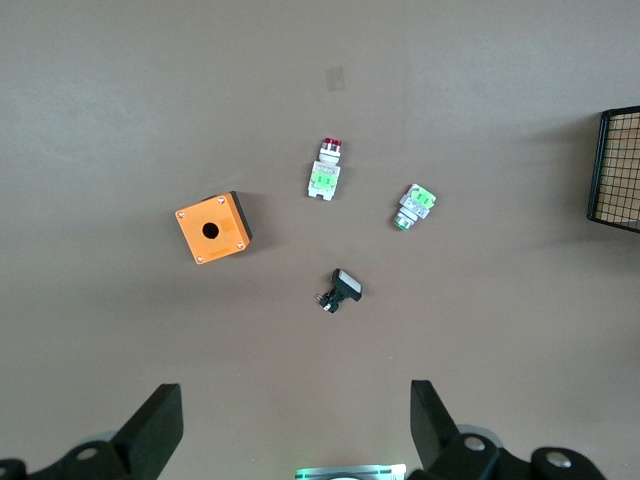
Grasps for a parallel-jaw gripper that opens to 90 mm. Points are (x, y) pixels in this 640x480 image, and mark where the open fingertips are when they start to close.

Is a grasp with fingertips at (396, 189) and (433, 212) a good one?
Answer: Yes

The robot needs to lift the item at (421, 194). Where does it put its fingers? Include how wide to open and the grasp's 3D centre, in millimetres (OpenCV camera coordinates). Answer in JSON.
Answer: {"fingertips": [[393, 196], [426, 218]], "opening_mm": 59, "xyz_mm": [127, -53, 565]}

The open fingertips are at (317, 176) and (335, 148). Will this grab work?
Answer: No

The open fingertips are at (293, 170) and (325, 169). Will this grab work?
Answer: No

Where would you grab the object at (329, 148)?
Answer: [[306, 163], [345, 172]]

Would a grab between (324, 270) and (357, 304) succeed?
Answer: Yes

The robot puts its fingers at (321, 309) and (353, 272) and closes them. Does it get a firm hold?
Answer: Yes

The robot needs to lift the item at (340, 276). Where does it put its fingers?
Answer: [[322, 272], [359, 304]]

